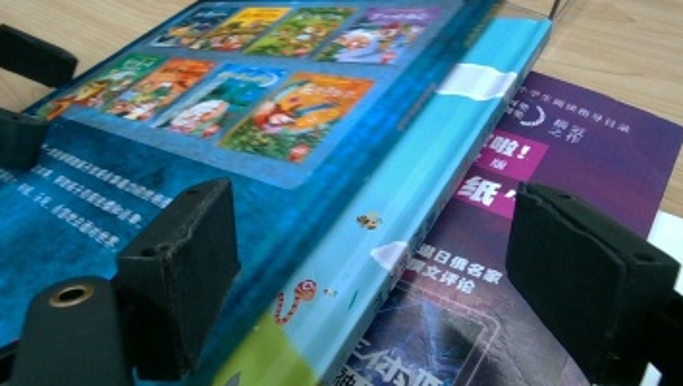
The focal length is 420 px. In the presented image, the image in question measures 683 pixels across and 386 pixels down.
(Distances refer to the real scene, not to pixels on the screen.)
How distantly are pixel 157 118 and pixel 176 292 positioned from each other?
0.473 feet

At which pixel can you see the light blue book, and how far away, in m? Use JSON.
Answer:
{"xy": [479, 85], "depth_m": 0.157}

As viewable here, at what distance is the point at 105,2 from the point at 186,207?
373 millimetres

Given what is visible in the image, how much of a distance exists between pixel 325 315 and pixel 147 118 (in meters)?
0.137

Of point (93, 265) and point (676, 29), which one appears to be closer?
point (93, 265)

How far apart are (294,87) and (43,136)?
0.110 metres

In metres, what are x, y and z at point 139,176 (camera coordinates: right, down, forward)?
(-0.078, -0.006, 0.160)

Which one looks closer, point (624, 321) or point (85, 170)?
point (624, 321)

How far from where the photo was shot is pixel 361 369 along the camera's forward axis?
0.378 feet

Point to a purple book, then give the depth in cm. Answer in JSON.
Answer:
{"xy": [566, 155], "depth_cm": 16.1}

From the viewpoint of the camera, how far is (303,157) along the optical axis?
149 mm

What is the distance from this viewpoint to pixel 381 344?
120mm

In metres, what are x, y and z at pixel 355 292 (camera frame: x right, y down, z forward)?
(0.004, 0.025, 0.107)

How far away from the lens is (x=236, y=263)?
0.094 metres

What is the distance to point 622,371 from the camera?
7.1 centimetres

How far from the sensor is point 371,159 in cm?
14.1

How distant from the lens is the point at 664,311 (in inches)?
2.61

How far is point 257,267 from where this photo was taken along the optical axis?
110 millimetres

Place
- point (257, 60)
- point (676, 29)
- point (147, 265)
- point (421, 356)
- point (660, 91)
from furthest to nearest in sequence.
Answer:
point (676, 29), point (660, 91), point (257, 60), point (421, 356), point (147, 265)
